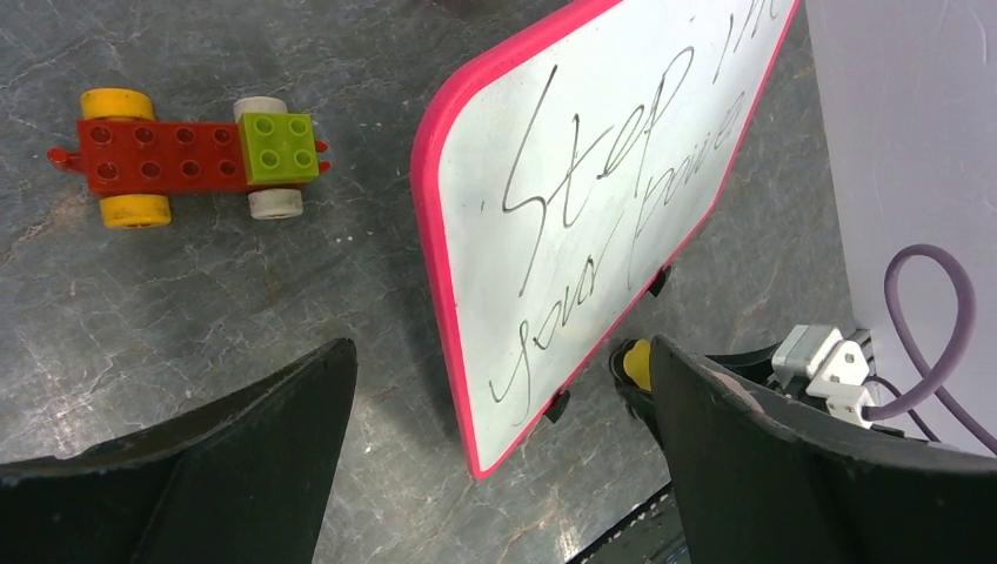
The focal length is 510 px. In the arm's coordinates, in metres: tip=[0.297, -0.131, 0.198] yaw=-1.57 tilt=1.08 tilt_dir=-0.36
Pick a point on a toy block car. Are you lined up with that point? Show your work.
Toy block car: at (147, 159)
Spot straight below the gripper: (327, 338)
Offset right in the picture: about -0.093 m
Offset up in the picture: about 0.084 m
Picture right, in the arm's axes = (cos(yaw), sin(yaw)) = (cos(-1.57), sin(-1.57)) = (0.001, -1.000)
Picture up, in the arm's axes = (-sin(yaw), cos(yaw)) = (1.000, 0.001)
Move = offset right * picture right + offset up * picture up = -0.093 * (0.001, -1.000) + 0.084 * (1.000, 0.001) = (0.084, 0.093) m
New position = tip + move = (0.297, -0.131) + (0.084, 0.093) = (0.381, -0.038) m
Length of the move = sqrt(0.084^2 + 0.093^2) = 0.125 m
Lined up (within 0.02 m)? 0.125 >= 0.02, so no
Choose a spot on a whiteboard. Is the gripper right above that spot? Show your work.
Whiteboard: at (583, 126)
Spot straight below the gripper: (327, 338)
Offset right in the picture: about 0.046 m
Offset up in the picture: about 0.081 m
Picture right, in the arm's axes = (cos(yaw), sin(yaw)) = (cos(-1.57), sin(-1.57)) = (0.001, -1.000)
Picture up, in the arm's axes = (-sin(yaw), cos(yaw)) = (1.000, 0.001)
Move = offset right * picture right + offset up * picture up = 0.046 * (0.001, -1.000) + 0.081 * (1.000, 0.001) = (0.081, -0.046) m
New position = tip + move = (0.297, -0.131) + (0.081, -0.046) = (0.378, -0.177) m
Length of the move = sqrt(0.081^2 + (-0.046)^2) = 0.093 m
Lined up (within 0.02 m)? 0.093 >= 0.02, so no
